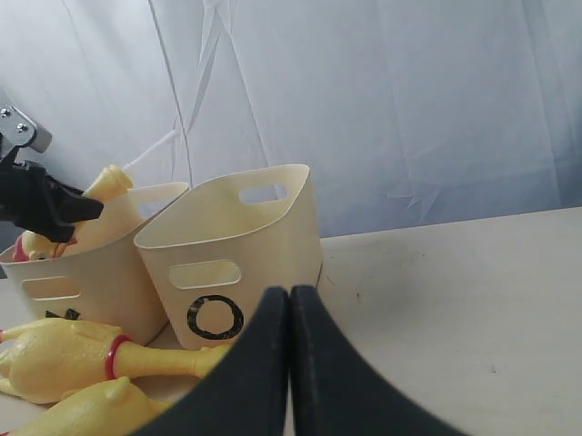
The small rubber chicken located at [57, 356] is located 0.425 m from the end effector's fingertips.
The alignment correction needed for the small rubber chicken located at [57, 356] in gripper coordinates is 0.228 m to the left and 0.234 m down.
